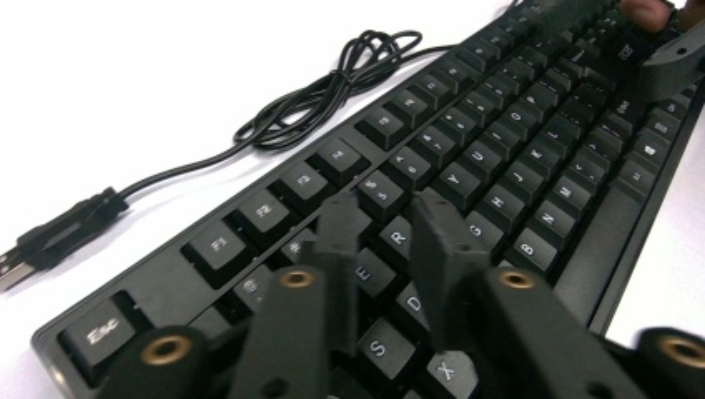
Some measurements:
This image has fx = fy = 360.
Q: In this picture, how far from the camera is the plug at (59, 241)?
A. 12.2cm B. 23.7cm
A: A
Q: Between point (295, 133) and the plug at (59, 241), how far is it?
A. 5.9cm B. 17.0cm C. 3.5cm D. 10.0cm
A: D
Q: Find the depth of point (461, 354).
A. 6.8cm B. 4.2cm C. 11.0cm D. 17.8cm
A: C
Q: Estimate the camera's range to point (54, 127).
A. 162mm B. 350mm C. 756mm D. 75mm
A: A
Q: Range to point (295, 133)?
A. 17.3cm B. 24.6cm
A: A
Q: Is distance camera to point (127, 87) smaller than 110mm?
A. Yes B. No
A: B
